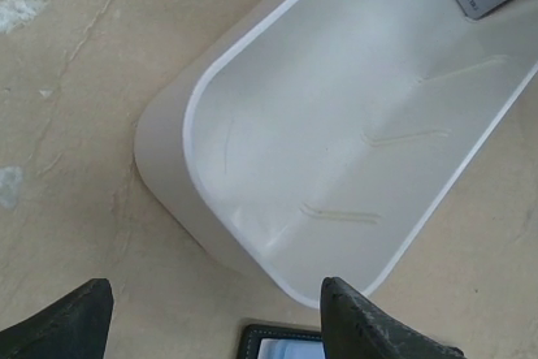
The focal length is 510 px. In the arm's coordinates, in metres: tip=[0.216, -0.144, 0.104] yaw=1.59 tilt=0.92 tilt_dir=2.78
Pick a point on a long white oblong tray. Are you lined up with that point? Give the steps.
Long white oblong tray: pixel (309, 142)
Where the gripper would land if lowered vertically: (133, 258)
Gap right in the picture: about 0.094 m
Gap up in the picture: about 0.057 m
Picture right, in the arm's axes = (cos(yaw), sin(yaw)) = (cos(1.59), sin(1.59)) = (-0.019, 1.000)
Picture up, in the arm's axes = (-sin(yaw), cos(yaw)) = (-1.000, -0.019)
Move = gap right * picture right + gap up * picture up = 0.094 * (-0.019, 1.000) + 0.057 * (-1.000, -0.019) = (-0.059, 0.093) m
New position = tip + move = (0.216, -0.144) + (-0.059, 0.093) = (0.157, -0.051) m
Length of the move = sqrt((-0.059)^2 + 0.093^2) = 0.110 m
Lined up (within 0.02 m)? 0.110 >= 0.02, so no
